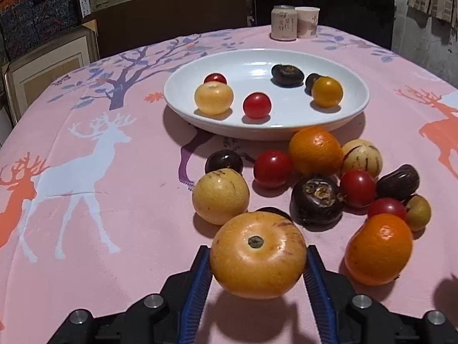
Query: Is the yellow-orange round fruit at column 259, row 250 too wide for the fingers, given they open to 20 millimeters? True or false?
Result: True
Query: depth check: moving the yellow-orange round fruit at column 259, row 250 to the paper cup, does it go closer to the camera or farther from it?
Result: farther
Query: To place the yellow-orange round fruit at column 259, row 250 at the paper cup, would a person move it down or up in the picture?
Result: up
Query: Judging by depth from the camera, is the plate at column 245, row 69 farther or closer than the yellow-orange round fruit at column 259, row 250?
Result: farther
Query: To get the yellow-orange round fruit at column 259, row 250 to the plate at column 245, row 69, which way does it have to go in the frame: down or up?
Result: up
